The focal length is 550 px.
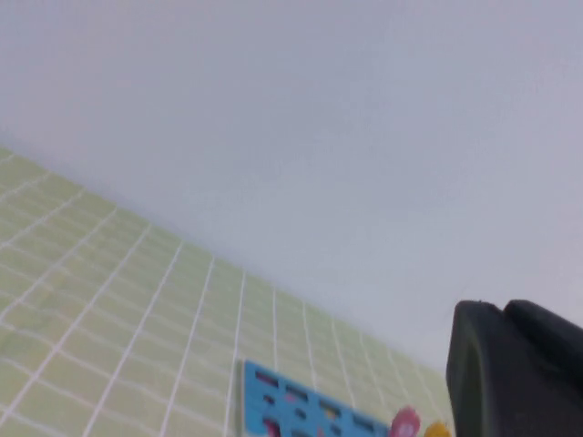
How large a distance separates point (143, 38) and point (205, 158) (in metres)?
0.17

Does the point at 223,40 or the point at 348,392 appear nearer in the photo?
the point at 348,392

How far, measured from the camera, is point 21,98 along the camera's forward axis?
2.389ft

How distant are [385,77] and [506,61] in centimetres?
15.1

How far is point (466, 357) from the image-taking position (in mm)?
107

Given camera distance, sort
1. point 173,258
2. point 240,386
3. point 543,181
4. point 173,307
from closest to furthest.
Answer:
point 240,386
point 173,307
point 173,258
point 543,181

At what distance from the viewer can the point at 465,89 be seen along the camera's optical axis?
717 mm

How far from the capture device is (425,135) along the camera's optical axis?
0.73m

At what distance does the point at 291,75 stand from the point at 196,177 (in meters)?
0.19

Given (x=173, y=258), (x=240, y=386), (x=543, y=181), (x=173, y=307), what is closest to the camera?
(x=240, y=386)

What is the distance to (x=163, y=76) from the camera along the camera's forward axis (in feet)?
2.35

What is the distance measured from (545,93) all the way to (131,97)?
1.750 feet

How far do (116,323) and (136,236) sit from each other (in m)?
0.22

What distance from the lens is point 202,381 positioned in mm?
484

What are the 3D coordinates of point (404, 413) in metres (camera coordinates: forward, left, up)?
(0.561, -0.112, -0.191)

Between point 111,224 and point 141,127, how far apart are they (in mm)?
136

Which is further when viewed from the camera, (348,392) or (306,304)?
(306,304)

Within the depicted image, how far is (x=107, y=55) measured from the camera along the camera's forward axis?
0.71 meters

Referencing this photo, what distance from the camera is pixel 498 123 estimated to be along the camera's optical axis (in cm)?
73.0

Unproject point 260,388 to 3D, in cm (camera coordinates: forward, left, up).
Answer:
(51.4, 2.9, -15.1)

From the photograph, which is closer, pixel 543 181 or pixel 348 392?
pixel 348 392

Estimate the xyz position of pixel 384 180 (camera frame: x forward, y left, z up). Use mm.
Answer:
(754, -125, 60)

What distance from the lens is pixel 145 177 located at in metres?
0.76
